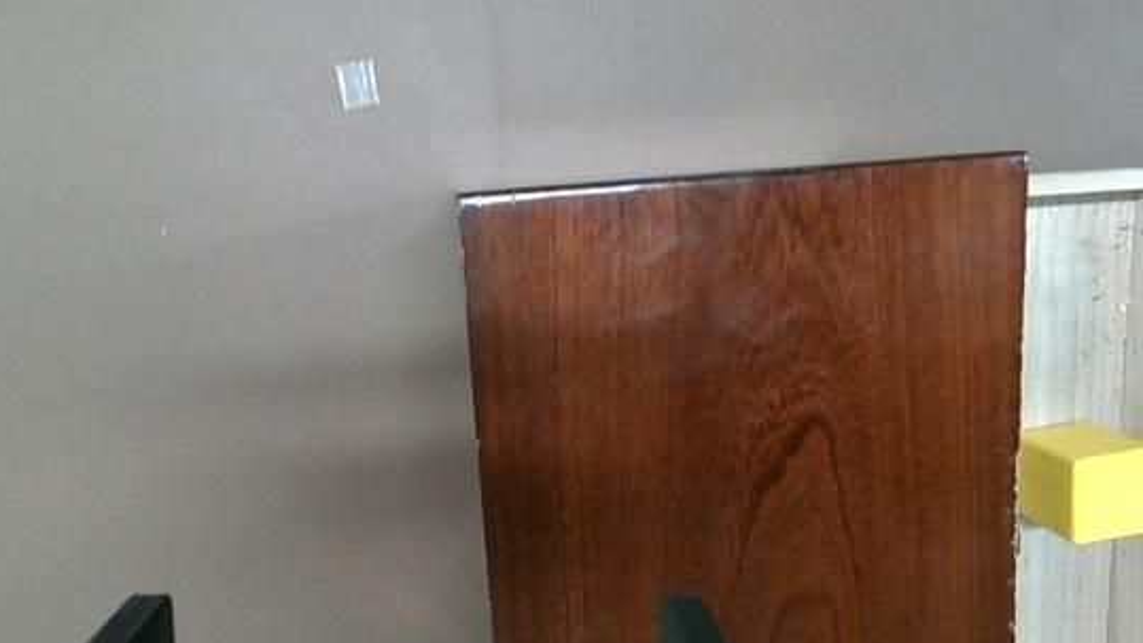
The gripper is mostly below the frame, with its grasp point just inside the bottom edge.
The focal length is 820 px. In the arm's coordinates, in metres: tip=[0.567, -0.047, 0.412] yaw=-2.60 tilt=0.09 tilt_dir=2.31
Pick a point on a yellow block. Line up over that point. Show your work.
Yellow block: pixel (1080, 467)
Going straight down, the gripper lands at: (445, 297)
Error right in the image ≈ 0.337 m
Error up in the image ≈ -0.073 m
Image right, in the arm's axes = (cos(yaw), sin(yaw)) = (cos(-2.60), sin(-2.60)) = (-0.857, -0.516)
Image up, in the arm's axes = (-sin(yaw), cos(yaw)) = (0.516, -0.857)
Move = error right × image right + error up × image up = 0.337 × (-0.857, -0.516) + (-0.073) × (0.516, -0.857) = (-0.326, -0.111) m
Target = tip + move = (0.567, -0.047) + (-0.326, -0.111) = (0.241, -0.158) m
Length of the move = √((-0.326)² + (-0.111)²) = 0.344 m
Lined up already (within 0.02 m)? 0.344 ≥ 0.02, so no
